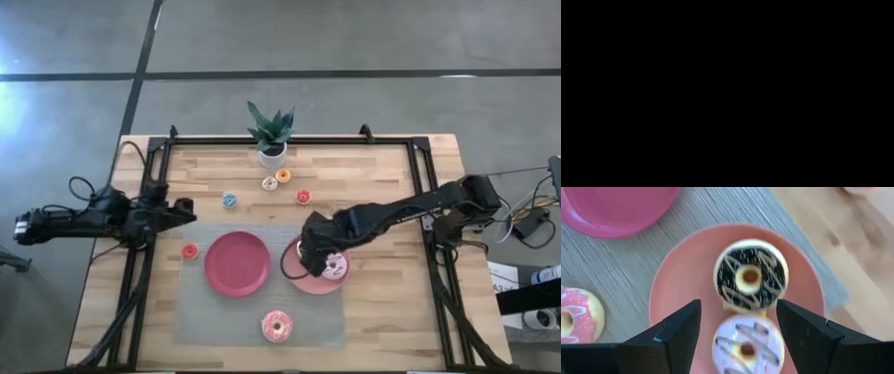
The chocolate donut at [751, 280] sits 18.1 centimeters from the camera.
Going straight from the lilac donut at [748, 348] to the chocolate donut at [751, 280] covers 7.2 centimeters.
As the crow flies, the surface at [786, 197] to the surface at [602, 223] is 24.6 centimeters.
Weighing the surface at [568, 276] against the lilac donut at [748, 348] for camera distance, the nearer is the lilac donut at [748, 348].
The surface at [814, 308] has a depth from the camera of 18.2 centimeters.
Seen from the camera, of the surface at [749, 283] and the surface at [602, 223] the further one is the surface at [602, 223].
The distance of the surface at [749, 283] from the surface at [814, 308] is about 7.6 centimeters.
